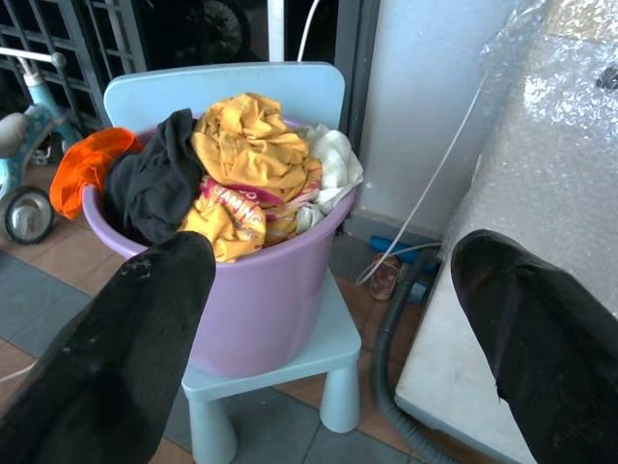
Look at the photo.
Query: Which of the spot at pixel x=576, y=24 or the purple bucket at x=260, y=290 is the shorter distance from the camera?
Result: The spot at pixel x=576, y=24.
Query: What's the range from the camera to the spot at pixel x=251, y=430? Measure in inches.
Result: 32.4 inches.
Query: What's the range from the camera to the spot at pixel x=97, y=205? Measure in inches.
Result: It's roughly 16.4 inches from the lens.
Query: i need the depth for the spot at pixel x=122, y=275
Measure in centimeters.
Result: 7.1 centimeters, roughly.
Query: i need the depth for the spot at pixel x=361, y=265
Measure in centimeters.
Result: Its depth is about 113.7 centimeters.
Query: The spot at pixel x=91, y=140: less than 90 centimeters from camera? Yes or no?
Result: yes
